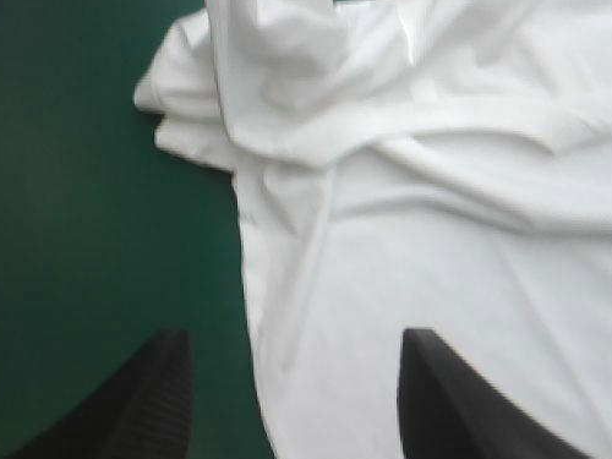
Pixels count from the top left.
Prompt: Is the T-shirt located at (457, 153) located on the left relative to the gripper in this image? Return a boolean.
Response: false

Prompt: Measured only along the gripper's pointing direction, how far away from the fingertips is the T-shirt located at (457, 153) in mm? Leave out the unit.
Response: 231

